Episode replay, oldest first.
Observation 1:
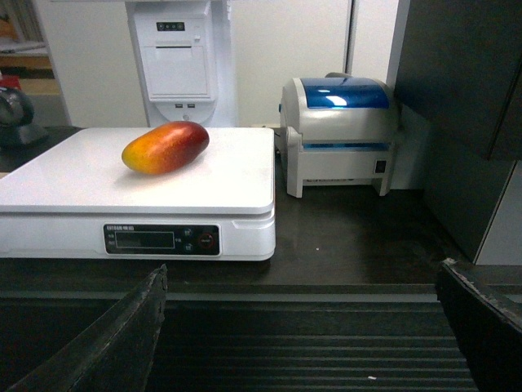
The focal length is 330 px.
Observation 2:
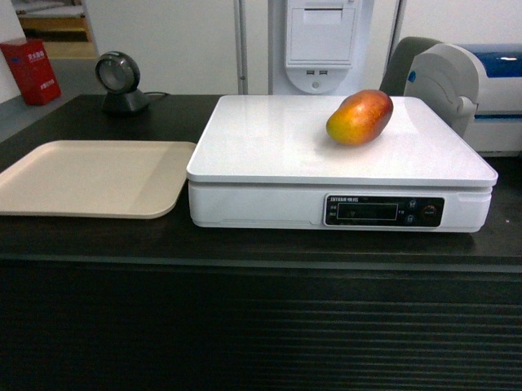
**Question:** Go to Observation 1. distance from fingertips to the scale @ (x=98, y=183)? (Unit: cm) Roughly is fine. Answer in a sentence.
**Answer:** I estimate 38 centimeters.

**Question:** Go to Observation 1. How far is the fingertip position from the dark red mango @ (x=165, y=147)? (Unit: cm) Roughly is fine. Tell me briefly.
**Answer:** Close to 35 centimeters.

